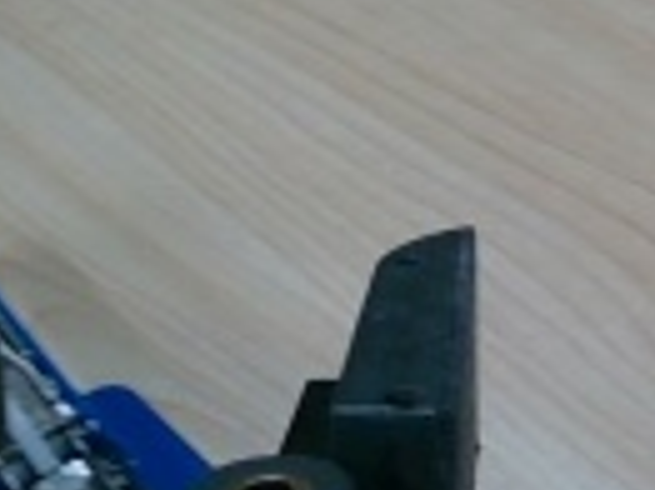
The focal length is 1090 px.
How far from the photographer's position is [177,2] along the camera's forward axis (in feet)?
1.37

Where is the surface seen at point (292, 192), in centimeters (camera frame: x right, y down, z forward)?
(-0.8, -1.5, 31.6)

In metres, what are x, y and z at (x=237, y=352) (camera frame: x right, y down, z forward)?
(-0.020, 0.026, 0.274)

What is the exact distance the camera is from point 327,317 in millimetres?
275

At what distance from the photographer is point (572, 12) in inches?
13.76

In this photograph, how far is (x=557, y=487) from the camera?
0.22 m

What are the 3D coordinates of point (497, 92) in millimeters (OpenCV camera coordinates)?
(52, -46, 326)

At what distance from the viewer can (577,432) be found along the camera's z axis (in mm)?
228

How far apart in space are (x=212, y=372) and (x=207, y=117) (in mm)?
110

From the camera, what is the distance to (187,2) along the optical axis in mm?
415

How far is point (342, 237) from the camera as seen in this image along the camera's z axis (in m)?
0.30

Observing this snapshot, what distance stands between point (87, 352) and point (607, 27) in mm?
184

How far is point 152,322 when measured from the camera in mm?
291

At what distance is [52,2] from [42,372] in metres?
0.24

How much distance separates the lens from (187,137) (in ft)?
1.15
